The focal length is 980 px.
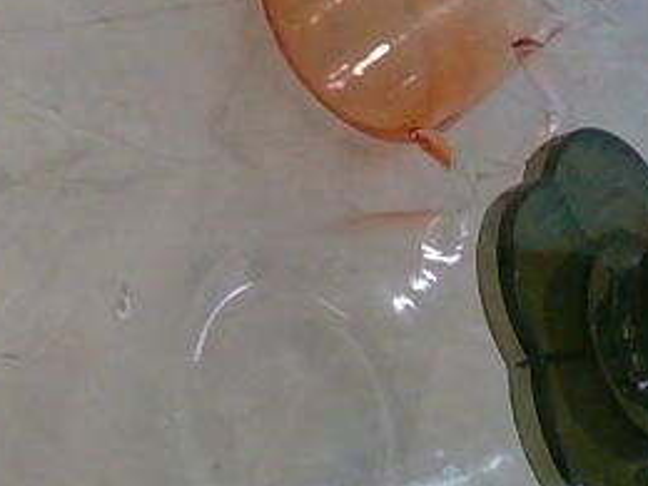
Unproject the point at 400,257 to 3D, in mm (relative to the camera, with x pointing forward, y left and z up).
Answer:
(360, -26, -6)

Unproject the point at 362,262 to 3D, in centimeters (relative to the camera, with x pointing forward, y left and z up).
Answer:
(34.6, -1.2, -0.7)

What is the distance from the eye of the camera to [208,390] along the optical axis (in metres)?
0.282

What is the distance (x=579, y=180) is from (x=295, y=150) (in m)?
0.135

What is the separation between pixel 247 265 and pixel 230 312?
0.061 feet

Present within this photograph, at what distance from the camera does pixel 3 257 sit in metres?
0.249

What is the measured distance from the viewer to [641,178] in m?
0.239

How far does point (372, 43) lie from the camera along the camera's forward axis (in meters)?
0.333

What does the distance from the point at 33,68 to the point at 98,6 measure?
0.036m

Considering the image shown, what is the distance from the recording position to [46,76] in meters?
0.278

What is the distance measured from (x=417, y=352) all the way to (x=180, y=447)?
110 millimetres

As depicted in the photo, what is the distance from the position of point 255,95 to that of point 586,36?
23.6cm

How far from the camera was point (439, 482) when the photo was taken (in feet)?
1.031

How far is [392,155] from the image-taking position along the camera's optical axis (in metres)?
0.375

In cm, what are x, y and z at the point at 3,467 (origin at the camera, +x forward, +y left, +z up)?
(23.1, 7.9, -5.5)

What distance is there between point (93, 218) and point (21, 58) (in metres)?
0.051

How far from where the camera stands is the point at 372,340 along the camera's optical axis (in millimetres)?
336

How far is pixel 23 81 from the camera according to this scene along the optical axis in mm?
271
